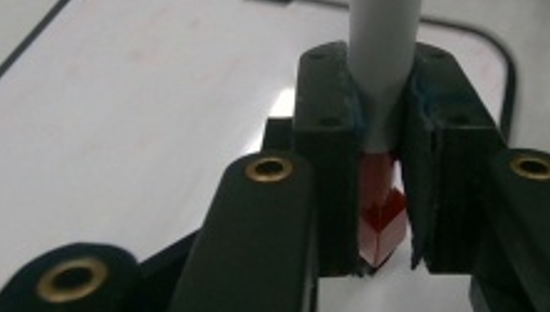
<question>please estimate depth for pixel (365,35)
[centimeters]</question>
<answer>8.9 cm</answer>
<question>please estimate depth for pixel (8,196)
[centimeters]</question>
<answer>16.1 cm</answer>
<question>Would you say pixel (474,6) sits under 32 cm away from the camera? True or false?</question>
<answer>true</answer>
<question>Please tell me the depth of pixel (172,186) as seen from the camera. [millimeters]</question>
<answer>154 mm</answer>
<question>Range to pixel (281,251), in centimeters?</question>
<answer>6.2 cm</answer>
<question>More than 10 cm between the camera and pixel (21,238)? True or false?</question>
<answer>true</answer>
